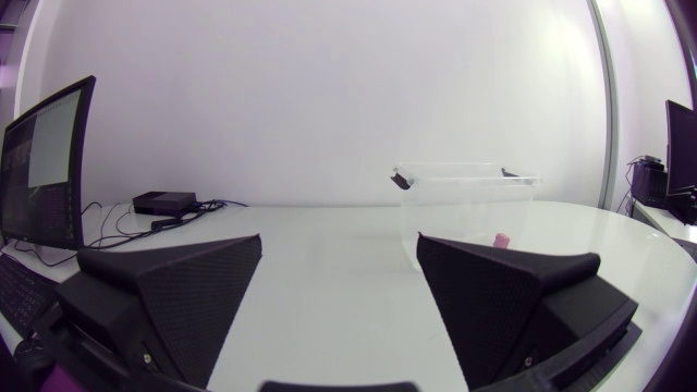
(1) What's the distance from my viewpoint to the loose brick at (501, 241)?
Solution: about 40.1 centimetres
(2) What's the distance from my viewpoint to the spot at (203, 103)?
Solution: about 73.4 centimetres
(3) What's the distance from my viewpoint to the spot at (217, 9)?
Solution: about 65.7 centimetres
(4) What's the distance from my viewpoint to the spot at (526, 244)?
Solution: about 45.3 centimetres
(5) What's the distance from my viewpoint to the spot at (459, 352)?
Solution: about 6.5 centimetres
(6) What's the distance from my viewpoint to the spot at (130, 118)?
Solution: about 73.7 centimetres
